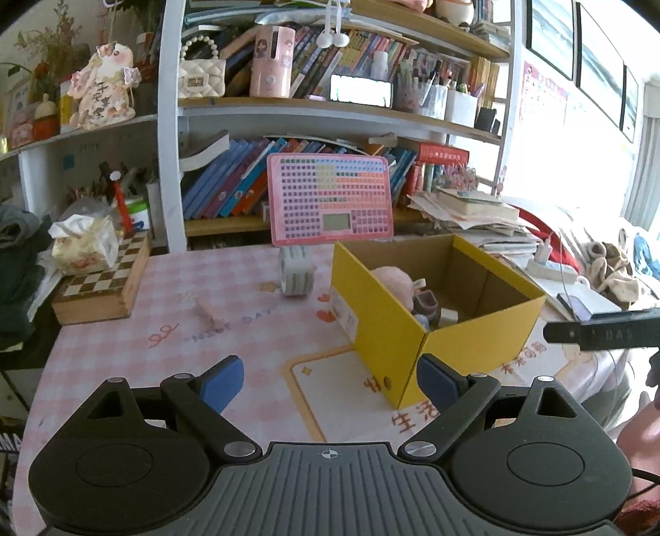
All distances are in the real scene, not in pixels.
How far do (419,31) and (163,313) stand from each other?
3.087 ft

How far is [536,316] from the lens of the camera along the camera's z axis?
367 mm

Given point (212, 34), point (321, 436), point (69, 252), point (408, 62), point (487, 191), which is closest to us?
point (321, 436)

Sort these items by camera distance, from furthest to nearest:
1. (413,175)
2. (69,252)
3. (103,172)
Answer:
1. (413,175)
2. (103,172)
3. (69,252)

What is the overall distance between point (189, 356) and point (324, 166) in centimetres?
53.0

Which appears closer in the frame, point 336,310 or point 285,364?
point 285,364

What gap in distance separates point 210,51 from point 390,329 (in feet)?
2.116

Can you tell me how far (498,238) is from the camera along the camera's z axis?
71.1cm

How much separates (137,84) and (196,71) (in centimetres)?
14.3

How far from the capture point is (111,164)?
0.685 m

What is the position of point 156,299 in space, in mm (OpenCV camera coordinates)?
(-301, 27, 470)

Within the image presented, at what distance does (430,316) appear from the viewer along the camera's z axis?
459 millimetres

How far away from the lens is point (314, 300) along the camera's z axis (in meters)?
0.513

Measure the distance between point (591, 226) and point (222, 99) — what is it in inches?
84.25

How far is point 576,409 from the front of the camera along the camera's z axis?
61 millimetres

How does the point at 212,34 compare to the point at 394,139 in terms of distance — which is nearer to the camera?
the point at 212,34

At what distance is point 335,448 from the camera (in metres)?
0.060

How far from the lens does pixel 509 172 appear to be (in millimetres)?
1250

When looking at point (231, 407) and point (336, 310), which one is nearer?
point (231, 407)

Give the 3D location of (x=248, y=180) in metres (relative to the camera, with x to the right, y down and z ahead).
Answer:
(-0.199, -0.250, 0.693)

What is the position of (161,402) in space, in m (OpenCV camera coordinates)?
(-0.053, 0.037, 0.080)

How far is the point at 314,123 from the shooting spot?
2.652 feet

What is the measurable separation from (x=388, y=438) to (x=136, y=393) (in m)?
0.282
